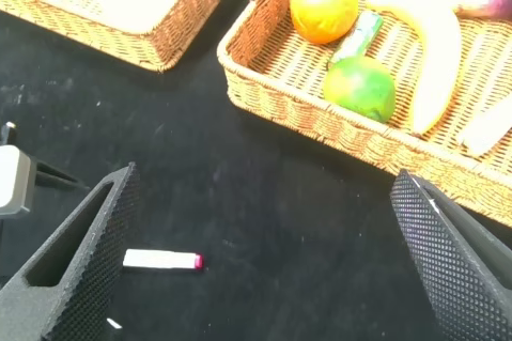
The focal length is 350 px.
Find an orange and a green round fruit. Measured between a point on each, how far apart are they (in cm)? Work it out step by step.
Orange: at (324, 17), depth: about 36.3 cm
Green round fruit: at (360, 89), depth: about 31.4 cm
Difference in the image plane: about 9.3 cm
Depth difference = 36.3 - 31.4 = 4.9 cm
Distance = sqrt(difference in the image plane^2 + depth difference^2) = sqrt(9.3^2 + 4.9^2) = 10.5 cm
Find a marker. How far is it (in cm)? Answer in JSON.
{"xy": [139, 258], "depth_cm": 35.0}
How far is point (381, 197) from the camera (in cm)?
34.6
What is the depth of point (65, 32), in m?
0.479
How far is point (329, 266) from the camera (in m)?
0.329
